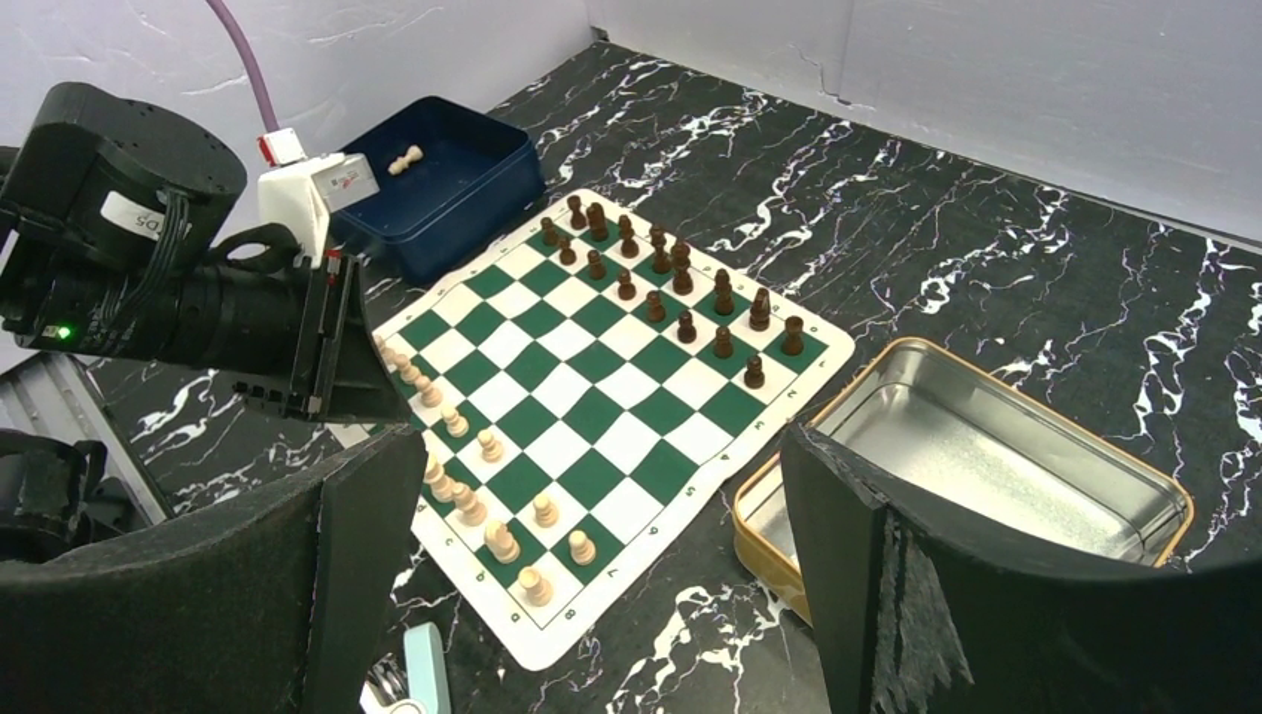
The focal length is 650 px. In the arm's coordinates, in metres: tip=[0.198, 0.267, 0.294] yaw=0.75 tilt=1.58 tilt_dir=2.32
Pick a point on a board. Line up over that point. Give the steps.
Board: at (628, 420)
Spot straight below the gripper: (694, 712)
Gap right in the picture ≈ -0.033 m
Gap up in the picture ≈ 0.198 m
Picture right, in the arm's axes = (cos(yaw), sin(yaw)) = (cos(0.75), sin(0.75)) = (0.732, 0.682)
Picture up, in the arm's axes = (-sin(yaw), cos(yaw)) = (-0.682, 0.732)
Move = gap right × picture right + gap up × picture up = -0.033 × (0.732, 0.682) + 0.198 × (-0.682, 0.732) = (-0.159, 0.122) m
Goal = tip + move = (0.198, 0.267) + (-0.159, 0.122) = (0.039, 0.389) m
Distance to move = √((-0.159)² + 0.122²) = 0.200 m
Lined up before the move (within 0.02 m)? 0.200 ≥ 0.02, so no
